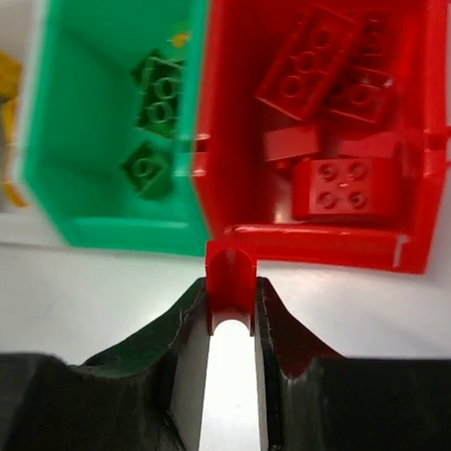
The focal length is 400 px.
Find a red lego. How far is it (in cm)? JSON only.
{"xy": [304, 72], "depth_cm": 22.2}
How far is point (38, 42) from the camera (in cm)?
25.6
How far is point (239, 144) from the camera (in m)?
0.23
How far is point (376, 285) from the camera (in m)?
0.24
